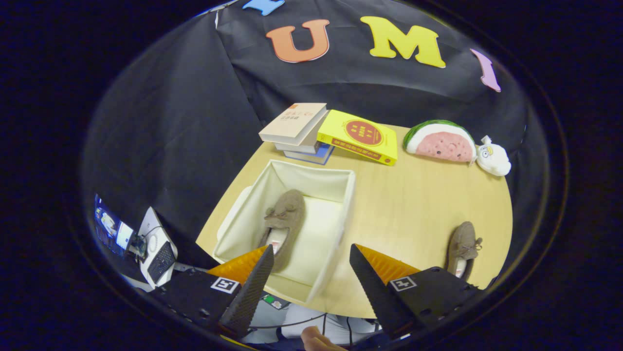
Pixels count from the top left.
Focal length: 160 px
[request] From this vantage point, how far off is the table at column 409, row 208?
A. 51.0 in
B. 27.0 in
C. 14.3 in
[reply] C
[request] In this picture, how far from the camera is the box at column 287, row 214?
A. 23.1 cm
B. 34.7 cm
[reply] B
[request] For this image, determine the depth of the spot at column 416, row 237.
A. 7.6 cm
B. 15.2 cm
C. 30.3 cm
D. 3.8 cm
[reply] C
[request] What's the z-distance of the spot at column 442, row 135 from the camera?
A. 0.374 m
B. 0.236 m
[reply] A
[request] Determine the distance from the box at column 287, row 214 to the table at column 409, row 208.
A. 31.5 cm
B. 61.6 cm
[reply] A
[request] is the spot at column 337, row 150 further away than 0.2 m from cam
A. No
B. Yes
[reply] B
